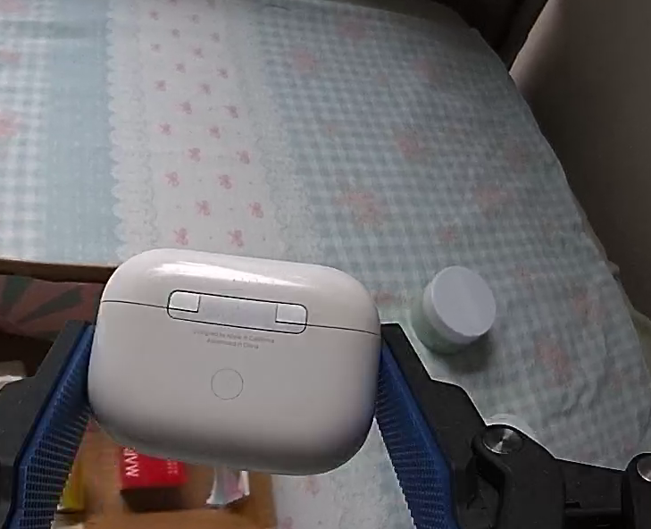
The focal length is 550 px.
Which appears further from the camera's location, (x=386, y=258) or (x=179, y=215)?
(x=386, y=258)

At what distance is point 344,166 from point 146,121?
20.3cm

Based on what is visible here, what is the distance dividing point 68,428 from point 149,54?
0.539 meters

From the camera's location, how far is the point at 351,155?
1.863ft

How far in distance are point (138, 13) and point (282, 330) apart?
59.0 cm

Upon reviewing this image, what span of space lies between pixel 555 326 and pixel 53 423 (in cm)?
54.9

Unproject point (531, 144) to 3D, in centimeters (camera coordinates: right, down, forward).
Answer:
(28.3, -15.3, 69.7)

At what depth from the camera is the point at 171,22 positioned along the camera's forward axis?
0.579 metres

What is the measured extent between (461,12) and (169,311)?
38.69 inches

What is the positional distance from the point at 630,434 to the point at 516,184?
12.81 inches

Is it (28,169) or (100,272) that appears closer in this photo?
(100,272)

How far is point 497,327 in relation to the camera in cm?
52.4

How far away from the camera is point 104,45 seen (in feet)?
1.730

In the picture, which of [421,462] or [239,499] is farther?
[239,499]

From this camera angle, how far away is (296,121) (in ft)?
1.860

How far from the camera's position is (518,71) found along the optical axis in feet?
3.215

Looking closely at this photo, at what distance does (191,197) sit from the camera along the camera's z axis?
1.556ft

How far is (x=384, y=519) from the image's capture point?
0.395 m

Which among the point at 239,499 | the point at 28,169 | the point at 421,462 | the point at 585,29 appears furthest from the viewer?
the point at 585,29

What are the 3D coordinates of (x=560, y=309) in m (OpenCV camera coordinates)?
(0.258, 0.054, 0.564)

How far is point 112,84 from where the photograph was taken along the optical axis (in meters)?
0.506

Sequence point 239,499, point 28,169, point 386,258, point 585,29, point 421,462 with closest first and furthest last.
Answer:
point 421,462 → point 239,499 → point 28,169 → point 386,258 → point 585,29

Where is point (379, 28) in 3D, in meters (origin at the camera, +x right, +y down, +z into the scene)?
(0.083, -0.322, 0.713)
